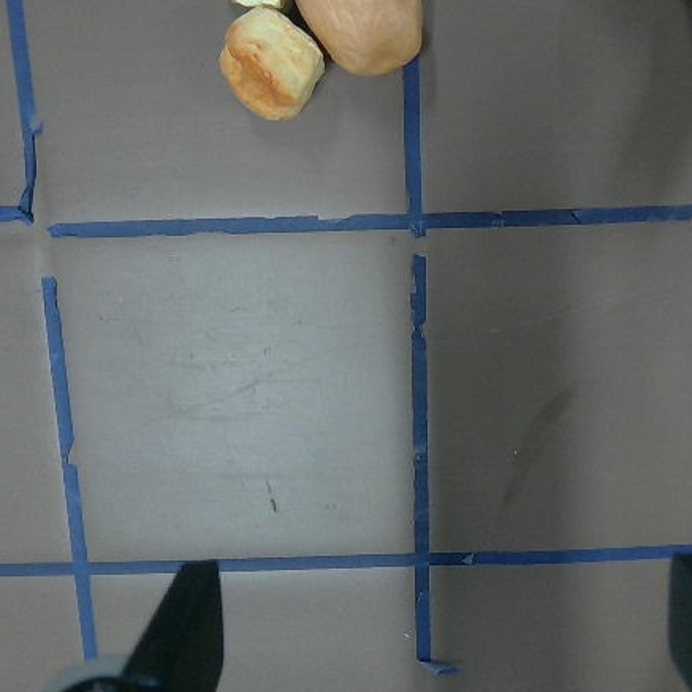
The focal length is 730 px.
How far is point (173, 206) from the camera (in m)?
0.466
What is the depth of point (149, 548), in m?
0.512
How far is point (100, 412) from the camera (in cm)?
49.2
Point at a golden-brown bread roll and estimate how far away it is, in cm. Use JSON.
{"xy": [271, 59], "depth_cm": 40.4}
